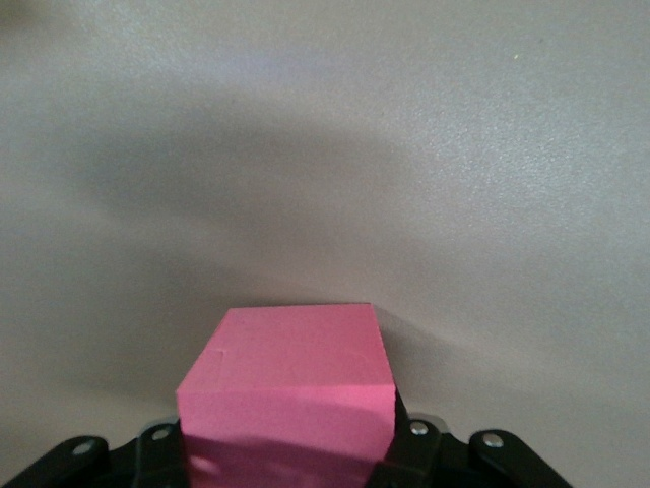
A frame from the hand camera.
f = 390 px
<question>depth check: the surface at x=483, y=460 vs the surface at x=406, y=15, which is farther</question>
<answer>surface at x=406, y=15</answer>
<question>What's the distance between the hot pink block at x=286, y=381 and the surface at x=613, y=167? [centimeters]</question>
<answer>13.8</answer>
<question>Not the pixel distance, the real one: how far is the surface at x=203, y=360 from the surface at x=538, y=374? [centimeters]</question>
<answer>13.5</answer>
<question>What distance is the hot pink block at x=286, y=381 from the camera at? [centimeters]</question>
<answer>11.0</answer>
<question>The surface at x=111, y=81 — depth? [centimeters]</question>
<answer>14.8</answer>
<question>how much further is the surface at x=613, y=167 than the surface at x=521, y=452 from the cam
[centimeters]</question>
<answer>4.2</answer>
<question>Range to the surface at x=538, y=374? [centimeters]</question>
<answer>16.4</answer>
<question>Say how far the surface at x=406, y=15 is from the surface at x=483, y=460. [centimeters]</question>
<answer>14.0</answer>
